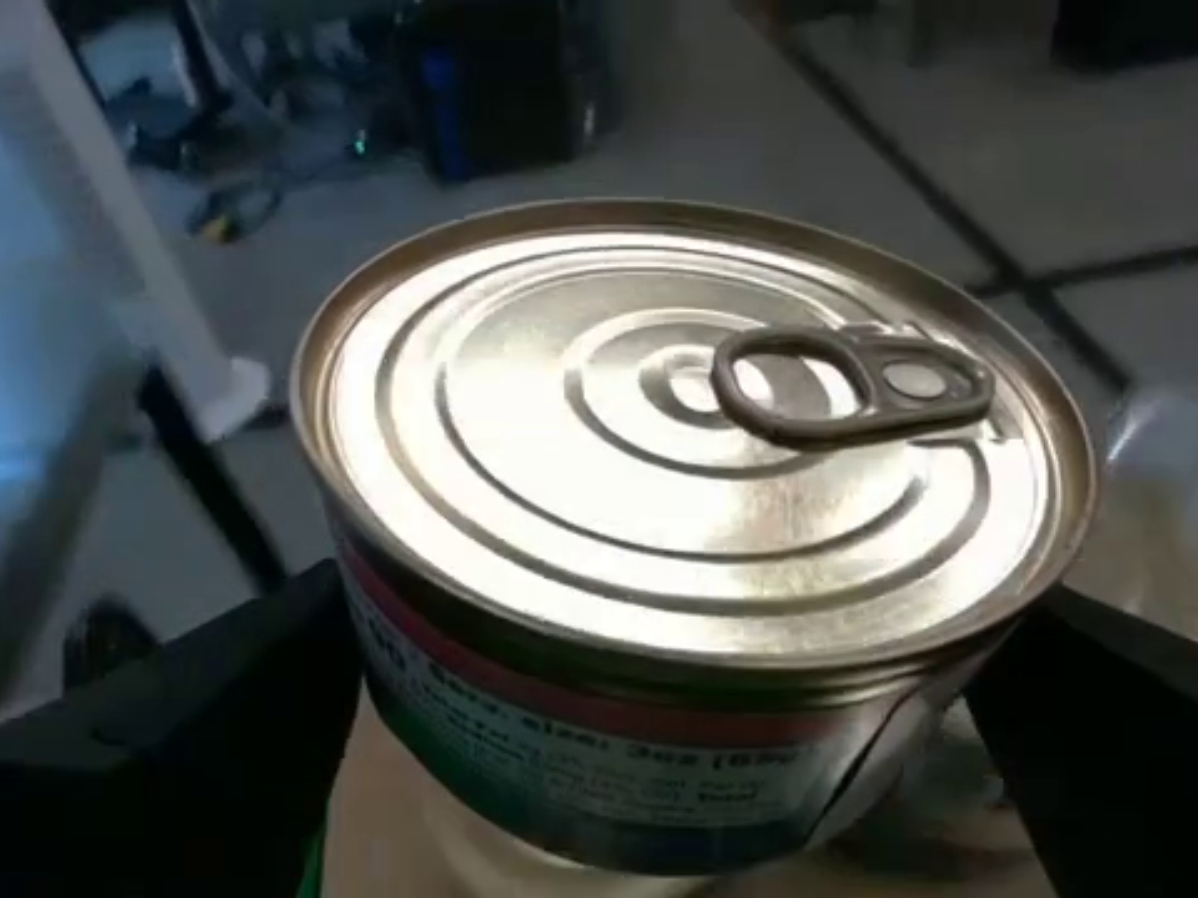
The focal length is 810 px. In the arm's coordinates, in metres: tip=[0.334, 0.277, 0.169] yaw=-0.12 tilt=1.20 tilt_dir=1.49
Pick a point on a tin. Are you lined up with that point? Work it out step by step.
Tin: at (697, 537)
Going straight down, the gripper lands at: (664, 596)
Gap right in the picture ≈ 0.003 m
Gap up in the picture ≈ -0.018 m (measured parallel to the ground, though from here the point appears above the landing spot)
Picture right, in the arm's axes = (cos(yaw), sin(yaw)) = (cos(-0.12), sin(-0.12)) = (0.993, -0.120)
Picture up, in the arm's axes = (-sin(yaw), cos(yaw)) = (0.120, 0.993)
Move = gap right × picture right + gap up × picture up = 0.003 × (0.993, -0.120) + (-0.018) × (0.120, 0.993) = (0.001, -0.018) m
Goal = tip + move = (0.334, 0.277) + (0.001, -0.018) = (0.335, 0.259) m
Length of the move = √(0.001² + (-0.018)²) = 0.018 m
Lined up (within 0.02 m)? 0.018 < 0.02, so yes
